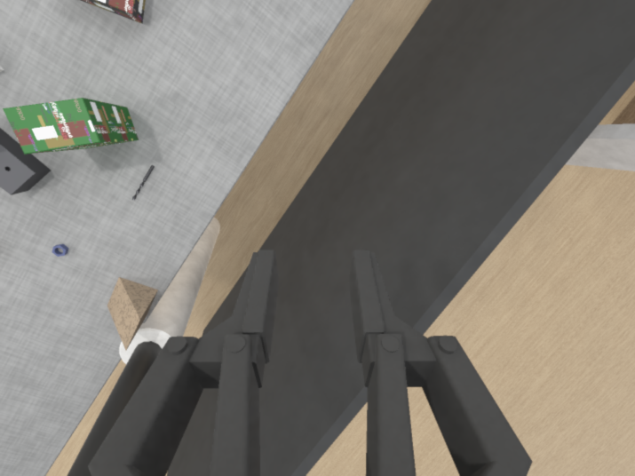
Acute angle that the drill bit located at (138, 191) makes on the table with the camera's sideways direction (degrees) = 54 deg
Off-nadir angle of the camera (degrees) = 22 deg
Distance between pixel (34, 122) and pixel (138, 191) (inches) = 6.0 inches
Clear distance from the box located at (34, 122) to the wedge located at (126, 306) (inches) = 7.8 inches
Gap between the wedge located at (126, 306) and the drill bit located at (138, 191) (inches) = 5.2 inches
